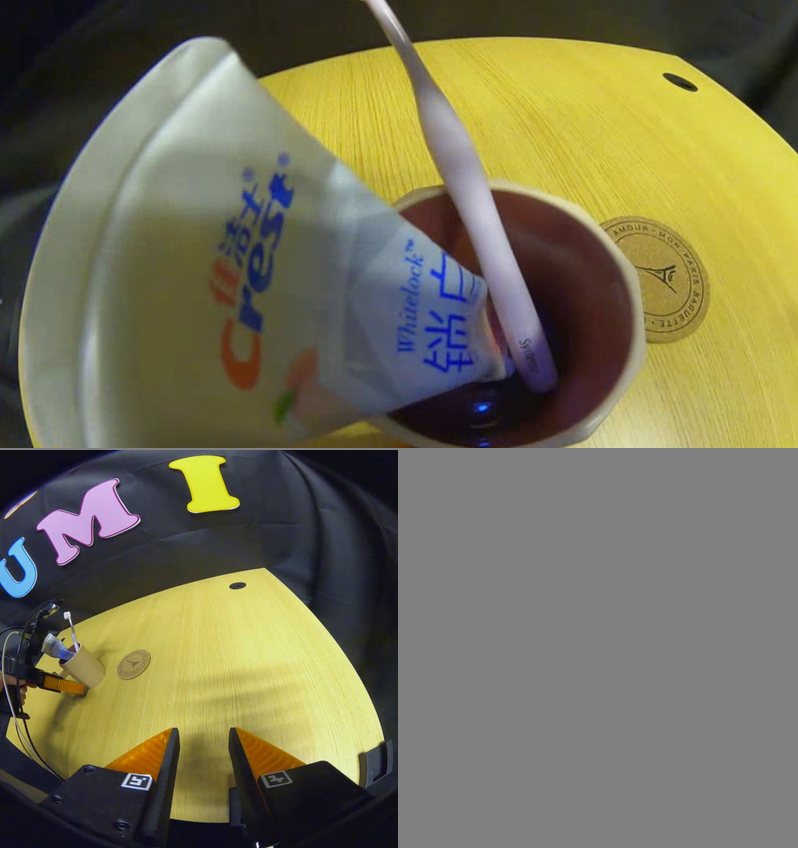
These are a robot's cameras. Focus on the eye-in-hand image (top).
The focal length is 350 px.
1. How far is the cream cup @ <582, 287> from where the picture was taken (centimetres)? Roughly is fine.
I'd estimate 9 centimetres.
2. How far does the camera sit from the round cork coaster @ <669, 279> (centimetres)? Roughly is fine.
Looks like 16 centimetres.
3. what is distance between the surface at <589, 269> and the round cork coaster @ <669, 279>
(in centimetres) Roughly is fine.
About 13 centimetres, straight-line.
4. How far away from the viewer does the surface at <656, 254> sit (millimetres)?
The camera is 173 millimetres from the surface at <656, 254>.
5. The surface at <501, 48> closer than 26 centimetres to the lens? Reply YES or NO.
NO
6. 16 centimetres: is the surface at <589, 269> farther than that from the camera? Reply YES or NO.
NO
